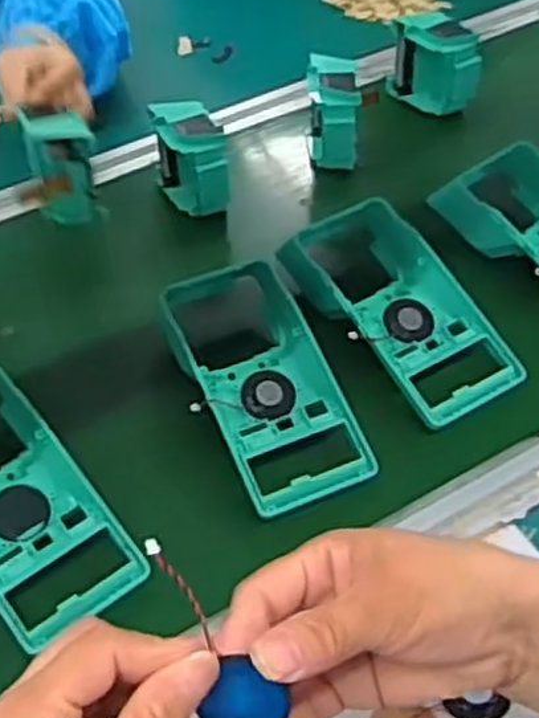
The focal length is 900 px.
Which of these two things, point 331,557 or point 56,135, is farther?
point 56,135

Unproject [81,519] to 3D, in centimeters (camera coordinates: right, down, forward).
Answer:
(-11.0, 9.4, 52.2)

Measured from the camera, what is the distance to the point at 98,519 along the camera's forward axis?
0.518 metres

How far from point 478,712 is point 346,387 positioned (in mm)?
225

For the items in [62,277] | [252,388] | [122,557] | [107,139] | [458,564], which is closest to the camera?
[458,564]

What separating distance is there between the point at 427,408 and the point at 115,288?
316 mm

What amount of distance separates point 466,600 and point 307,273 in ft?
1.125

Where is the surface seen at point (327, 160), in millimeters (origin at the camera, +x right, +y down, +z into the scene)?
(50, -169, 776)

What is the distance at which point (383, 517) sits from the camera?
56.6cm

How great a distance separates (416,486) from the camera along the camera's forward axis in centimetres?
58.1

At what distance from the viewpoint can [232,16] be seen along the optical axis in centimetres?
115.0

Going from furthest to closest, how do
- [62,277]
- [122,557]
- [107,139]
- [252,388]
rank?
[107,139] → [62,277] → [252,388] → [122,557]

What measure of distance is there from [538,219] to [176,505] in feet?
1.274

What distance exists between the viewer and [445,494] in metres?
0.555

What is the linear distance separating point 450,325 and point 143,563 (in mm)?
270

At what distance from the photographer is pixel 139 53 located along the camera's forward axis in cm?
120.0

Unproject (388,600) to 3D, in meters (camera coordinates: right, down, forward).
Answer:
(0.043, 0.088, 0.324)

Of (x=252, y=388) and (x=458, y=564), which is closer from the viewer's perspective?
(x=458, y=564)

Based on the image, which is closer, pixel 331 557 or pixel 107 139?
pixel 331 557

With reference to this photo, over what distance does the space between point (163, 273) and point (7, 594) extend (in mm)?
348

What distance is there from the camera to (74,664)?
29.2 cm

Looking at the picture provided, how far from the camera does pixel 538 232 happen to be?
0.712m

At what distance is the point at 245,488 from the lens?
53.9cm
